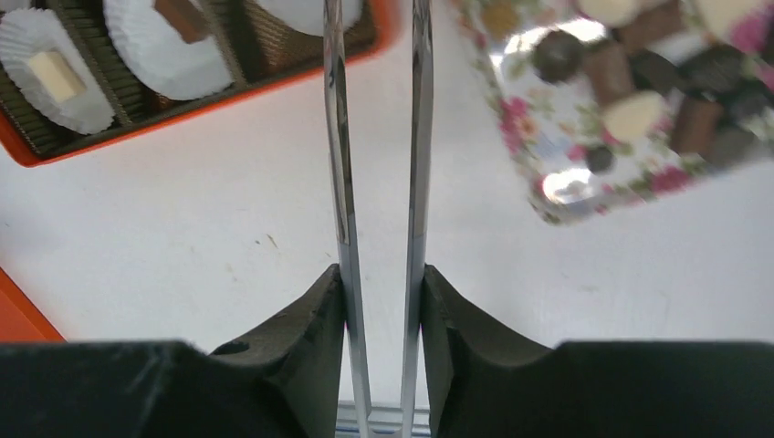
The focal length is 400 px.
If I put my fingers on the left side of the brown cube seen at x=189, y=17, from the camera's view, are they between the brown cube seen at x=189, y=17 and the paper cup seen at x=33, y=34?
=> yes
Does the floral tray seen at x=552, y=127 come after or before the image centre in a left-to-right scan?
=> after
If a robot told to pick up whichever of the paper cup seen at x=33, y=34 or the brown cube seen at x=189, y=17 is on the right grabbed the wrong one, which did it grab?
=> the paper cup
